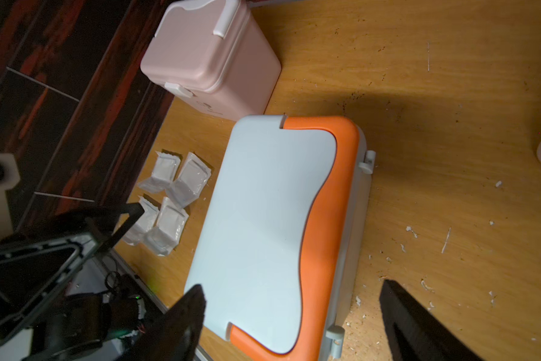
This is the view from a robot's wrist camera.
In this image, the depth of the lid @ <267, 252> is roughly 18.3 cm.
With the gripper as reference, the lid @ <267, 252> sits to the left.
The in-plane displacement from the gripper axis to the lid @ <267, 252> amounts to 2.2 cm left and 5.0 cm down.
